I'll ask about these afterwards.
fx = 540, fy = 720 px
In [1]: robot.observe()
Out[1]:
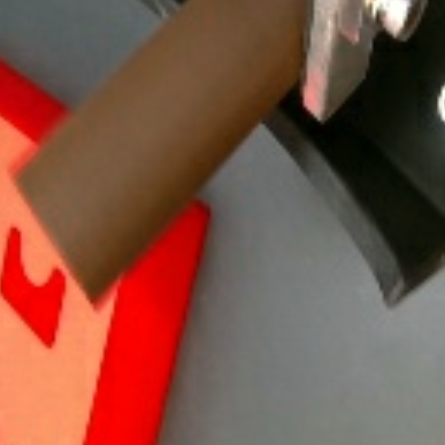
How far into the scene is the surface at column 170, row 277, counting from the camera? 23.2 cm
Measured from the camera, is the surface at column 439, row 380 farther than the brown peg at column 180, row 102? yes
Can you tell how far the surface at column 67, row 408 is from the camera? 22.6 cm
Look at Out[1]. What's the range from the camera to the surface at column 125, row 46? 26.6 cm
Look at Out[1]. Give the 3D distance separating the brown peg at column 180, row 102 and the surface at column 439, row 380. 12.3 cm
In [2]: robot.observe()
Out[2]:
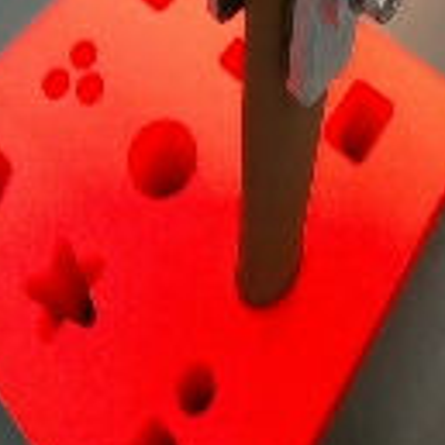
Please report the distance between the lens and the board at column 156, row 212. 26.5 cm
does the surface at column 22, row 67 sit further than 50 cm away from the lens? no
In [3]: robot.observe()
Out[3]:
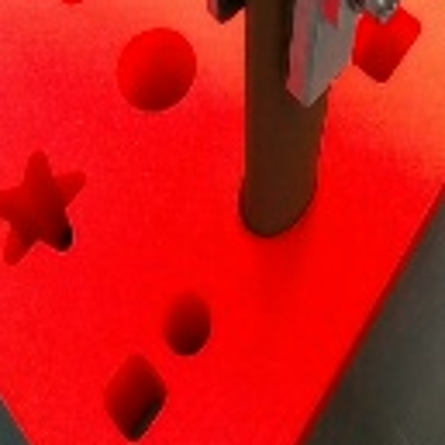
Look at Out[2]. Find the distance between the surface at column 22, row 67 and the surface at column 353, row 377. 21.8 cm
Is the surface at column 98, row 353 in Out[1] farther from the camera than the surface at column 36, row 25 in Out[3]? no
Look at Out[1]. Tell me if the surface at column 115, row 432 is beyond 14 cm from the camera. yes
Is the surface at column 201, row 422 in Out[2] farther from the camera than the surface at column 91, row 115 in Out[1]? yes
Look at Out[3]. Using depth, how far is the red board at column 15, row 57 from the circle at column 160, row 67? 6.5 cm
